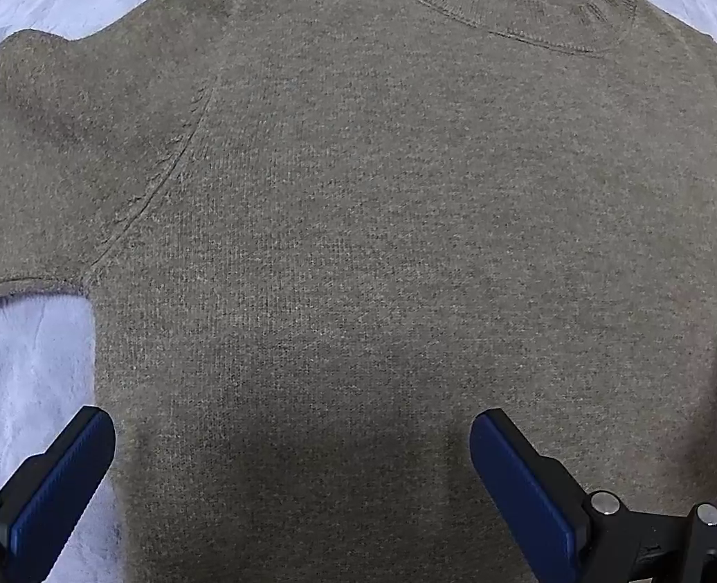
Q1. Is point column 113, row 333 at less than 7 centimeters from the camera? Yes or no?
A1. no

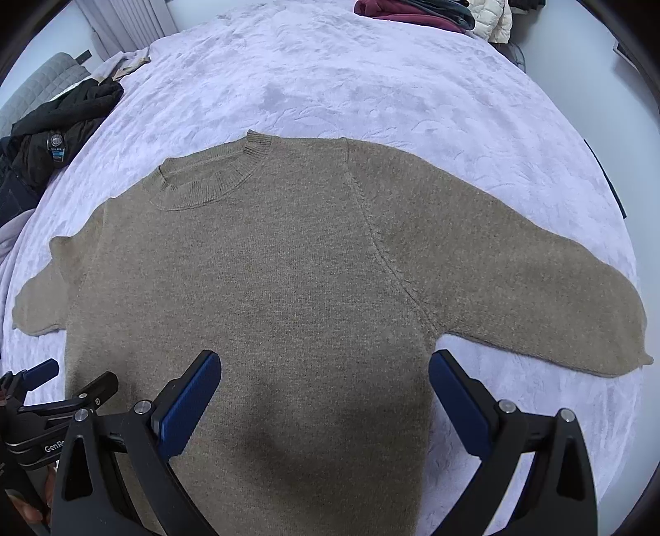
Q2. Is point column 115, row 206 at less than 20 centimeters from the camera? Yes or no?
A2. no

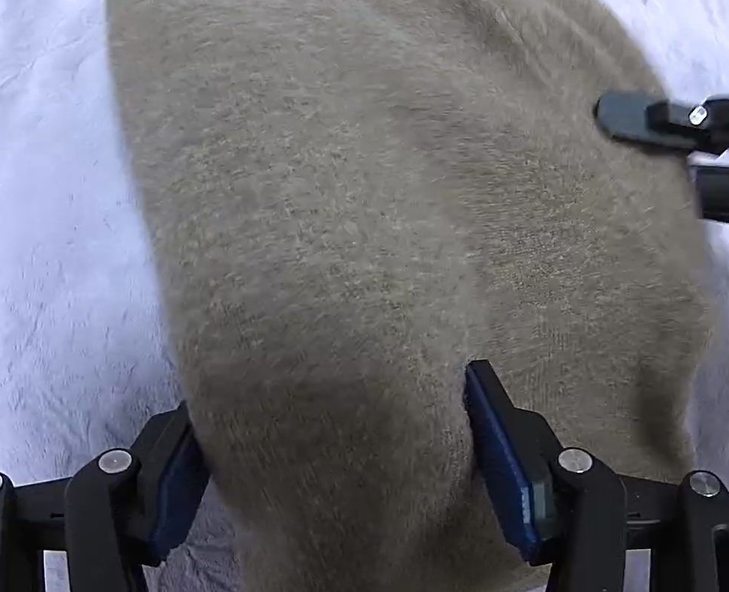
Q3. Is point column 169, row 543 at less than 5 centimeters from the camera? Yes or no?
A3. no

